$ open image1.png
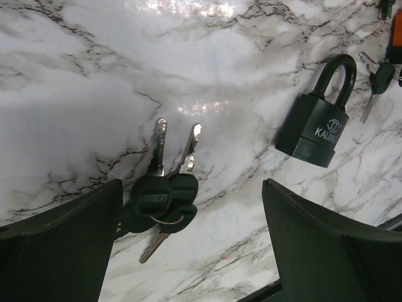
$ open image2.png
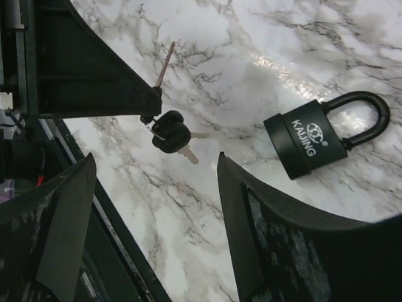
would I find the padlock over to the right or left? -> Right
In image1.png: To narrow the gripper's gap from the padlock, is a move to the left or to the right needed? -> Right
